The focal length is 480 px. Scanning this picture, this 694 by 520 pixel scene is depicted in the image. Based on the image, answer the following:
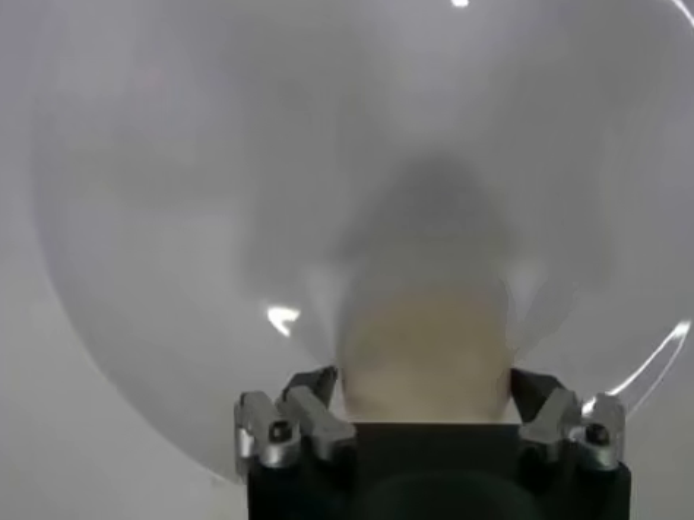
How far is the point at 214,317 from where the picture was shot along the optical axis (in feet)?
0.788

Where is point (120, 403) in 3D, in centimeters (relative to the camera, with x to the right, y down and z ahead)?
(-11.1, 7.2, 24.9)

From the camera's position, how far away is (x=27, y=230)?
0.244 metres

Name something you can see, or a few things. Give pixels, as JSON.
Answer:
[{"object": "baozi", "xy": [424, 352]}]

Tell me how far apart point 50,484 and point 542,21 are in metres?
0.331

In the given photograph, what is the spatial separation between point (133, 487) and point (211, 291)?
0.109m

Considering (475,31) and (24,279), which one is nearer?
(475,31)

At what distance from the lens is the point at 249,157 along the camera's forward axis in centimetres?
23.3

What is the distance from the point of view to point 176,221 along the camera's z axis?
0.773ft

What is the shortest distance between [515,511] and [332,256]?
14.3 cm

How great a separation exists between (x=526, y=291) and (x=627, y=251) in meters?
0.058

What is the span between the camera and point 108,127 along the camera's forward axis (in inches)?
8.92

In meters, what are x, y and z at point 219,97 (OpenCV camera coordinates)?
(-0.058, -0.075, 0.230)

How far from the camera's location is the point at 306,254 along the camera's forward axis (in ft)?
0.776

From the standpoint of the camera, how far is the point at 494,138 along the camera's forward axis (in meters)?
0.229

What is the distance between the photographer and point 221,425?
245 millimetres
